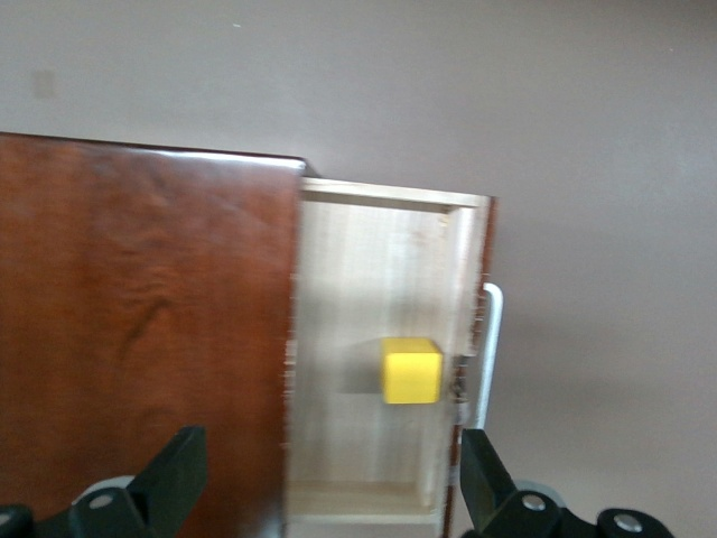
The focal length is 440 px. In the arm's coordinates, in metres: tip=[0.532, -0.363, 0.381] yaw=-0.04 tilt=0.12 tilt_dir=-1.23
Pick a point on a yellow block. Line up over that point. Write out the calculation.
Yellow block: pixel (411, 359)
Where the gripper would land: (339, 283)
Offset right in the picture: about 0.065 m
Offset up in the picture: about -0.062 m
Picture right, in the arm's axes = (cos(yaw), sin(yaw)) = (cos(-0.04), sin(-0.04)) = (0.999, -0.040)
Picture up, in the arm's axes = (-sin(yaw), cos(yaw)) = (0.040, 0.999)
Move = offset right * picture right + offset up * picture up = 0.065 * (0.999, -0.040) + (-0.062) * (0.040, 0.999) = (0.062, -0.065) m
New position = tip + move = (0.532, -0.363) + (0.062, -0.065) = (0.594, -0.428) m
Distance to move = sqrt(0.062^2 + (-0.065)^2) = 0.090 m
Lined up to begin with (within 0.02 m)? 0.090 >= 0.02, so no
